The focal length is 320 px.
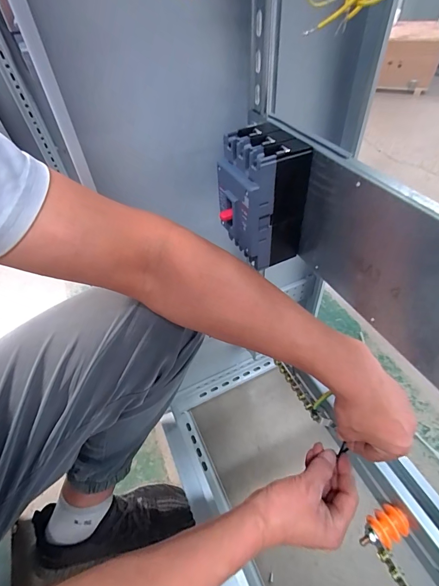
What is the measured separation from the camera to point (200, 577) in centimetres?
28.8

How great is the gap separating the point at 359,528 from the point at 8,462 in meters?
0.610

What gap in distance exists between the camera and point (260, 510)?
343 mm

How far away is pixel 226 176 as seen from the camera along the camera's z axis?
330 millimetres

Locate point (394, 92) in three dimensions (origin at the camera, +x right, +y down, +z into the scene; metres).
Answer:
(1.158, -1.328, 2.108)

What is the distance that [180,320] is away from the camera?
32.9 cm

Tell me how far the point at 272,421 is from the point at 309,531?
404mm

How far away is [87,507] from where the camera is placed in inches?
19.16

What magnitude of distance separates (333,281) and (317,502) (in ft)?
0.793

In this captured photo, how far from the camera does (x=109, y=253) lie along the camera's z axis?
0.270 metres

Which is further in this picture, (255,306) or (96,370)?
(96,370)

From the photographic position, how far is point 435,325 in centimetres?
24.1

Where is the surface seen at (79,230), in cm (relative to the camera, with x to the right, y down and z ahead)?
(-11.0, -4.9, 25.2)

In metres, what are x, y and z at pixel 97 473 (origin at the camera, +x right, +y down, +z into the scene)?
(-0.172, 0.252, 0.449)

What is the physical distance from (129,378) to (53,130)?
39.0cm

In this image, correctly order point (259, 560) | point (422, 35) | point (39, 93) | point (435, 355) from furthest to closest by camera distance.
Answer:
1. point (422, 35)
2. point (259, 560)
3. point (39, 93)
4. point (435, 355)

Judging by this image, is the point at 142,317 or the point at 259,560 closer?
the point at 142,317

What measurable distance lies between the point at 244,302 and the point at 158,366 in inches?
5.14

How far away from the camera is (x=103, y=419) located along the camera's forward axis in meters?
0.370

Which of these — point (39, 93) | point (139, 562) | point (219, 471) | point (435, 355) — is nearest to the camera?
point (435, 355)

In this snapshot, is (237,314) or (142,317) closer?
(237,314)

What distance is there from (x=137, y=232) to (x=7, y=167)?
103 millimetres

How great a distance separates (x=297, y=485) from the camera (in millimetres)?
364
